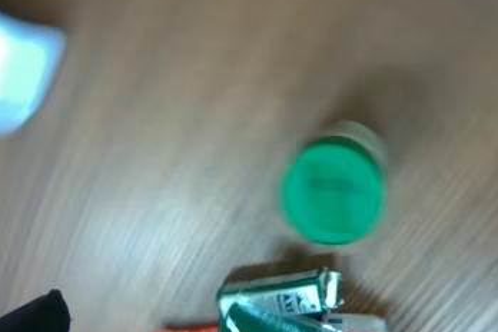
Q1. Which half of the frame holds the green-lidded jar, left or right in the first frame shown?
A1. right

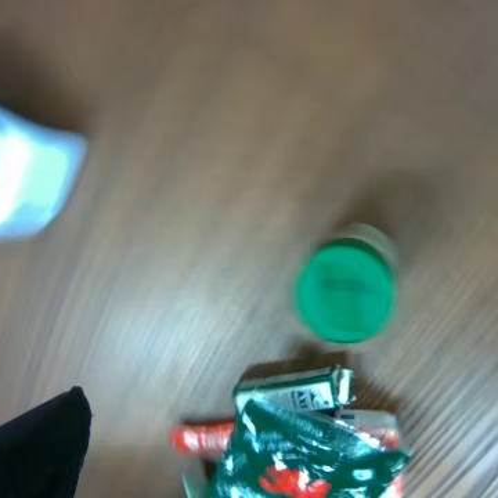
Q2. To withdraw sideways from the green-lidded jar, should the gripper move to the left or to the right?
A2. left

